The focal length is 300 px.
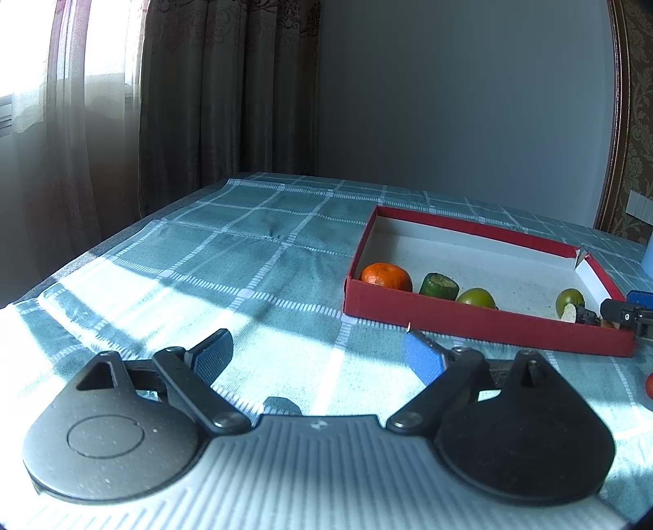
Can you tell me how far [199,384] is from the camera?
0.076 meters

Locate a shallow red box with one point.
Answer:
(469, 316)

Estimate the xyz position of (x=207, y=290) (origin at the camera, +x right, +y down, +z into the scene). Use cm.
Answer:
(-9.7, 2.6, 25.3)

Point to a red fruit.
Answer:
(649, 385)

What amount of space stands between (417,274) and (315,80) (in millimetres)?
1158

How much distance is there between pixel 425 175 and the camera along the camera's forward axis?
1.138 metres

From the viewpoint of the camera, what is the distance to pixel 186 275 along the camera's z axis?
0.889 ft

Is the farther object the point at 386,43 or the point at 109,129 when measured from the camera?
the point at 386,43

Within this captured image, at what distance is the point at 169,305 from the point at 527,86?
1254 mm

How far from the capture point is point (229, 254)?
0.311 metres

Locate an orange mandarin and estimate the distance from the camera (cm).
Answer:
[386, 275], 22.9 cm

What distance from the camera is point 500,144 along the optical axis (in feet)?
3.087

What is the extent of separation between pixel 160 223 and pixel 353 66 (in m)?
1.090

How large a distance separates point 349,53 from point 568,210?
109.3 cm

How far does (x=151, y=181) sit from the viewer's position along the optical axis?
716 millimetres

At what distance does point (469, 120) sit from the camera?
3.159 ft

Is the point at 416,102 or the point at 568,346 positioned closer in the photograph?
the point at 568,346

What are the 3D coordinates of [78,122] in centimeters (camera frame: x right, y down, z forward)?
(-52.5, -30.2, 45.8)

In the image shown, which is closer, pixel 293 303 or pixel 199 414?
pixel 199 414

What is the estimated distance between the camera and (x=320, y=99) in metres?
1.194
